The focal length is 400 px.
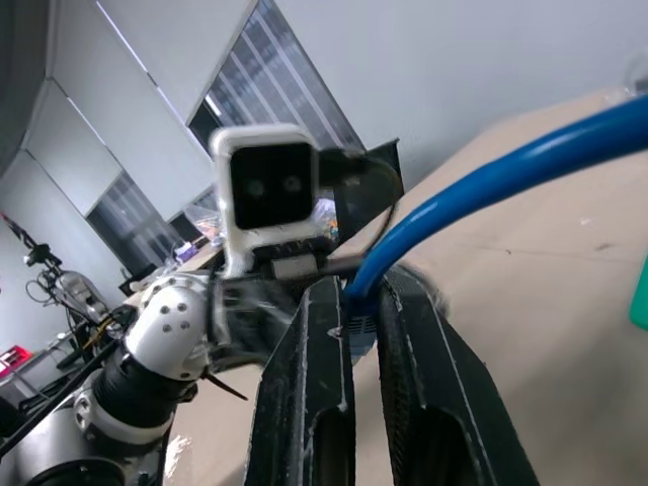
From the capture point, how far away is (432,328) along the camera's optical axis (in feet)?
0.23

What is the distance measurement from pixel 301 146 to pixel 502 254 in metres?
0.27

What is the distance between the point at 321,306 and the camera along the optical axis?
0.08 meters

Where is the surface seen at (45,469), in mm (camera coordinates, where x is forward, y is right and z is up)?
(231, -160, -132)

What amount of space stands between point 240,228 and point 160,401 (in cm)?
14.1

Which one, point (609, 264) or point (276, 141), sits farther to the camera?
point (609, 264)

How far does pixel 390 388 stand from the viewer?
70 millimetres

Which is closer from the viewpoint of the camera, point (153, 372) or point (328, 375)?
point (328, 375)

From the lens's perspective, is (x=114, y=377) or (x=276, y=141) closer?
(x=276, y=141)

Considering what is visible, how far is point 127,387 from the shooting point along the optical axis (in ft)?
0.81

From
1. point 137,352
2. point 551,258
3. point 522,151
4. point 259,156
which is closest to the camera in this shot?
point 522,151

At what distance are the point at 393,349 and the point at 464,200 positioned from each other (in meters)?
0.03

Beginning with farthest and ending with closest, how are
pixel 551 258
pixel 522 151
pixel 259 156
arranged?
pixel 551 258 > pixel 259 156 > pixel 522 151

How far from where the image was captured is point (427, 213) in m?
0.07

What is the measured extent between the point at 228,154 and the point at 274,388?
0.13 m

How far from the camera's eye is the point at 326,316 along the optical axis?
0.239ft

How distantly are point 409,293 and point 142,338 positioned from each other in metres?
0.21

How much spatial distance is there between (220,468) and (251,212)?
0.24m

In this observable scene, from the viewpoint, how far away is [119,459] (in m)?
0.25

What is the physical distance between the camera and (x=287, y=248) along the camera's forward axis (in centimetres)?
19.1

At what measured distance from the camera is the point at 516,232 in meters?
0.40

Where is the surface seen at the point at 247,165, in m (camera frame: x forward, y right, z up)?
(0.181, -0.032, 0.035)

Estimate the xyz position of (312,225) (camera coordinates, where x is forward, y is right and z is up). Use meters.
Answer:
(0.202, -0.004, 0.009)
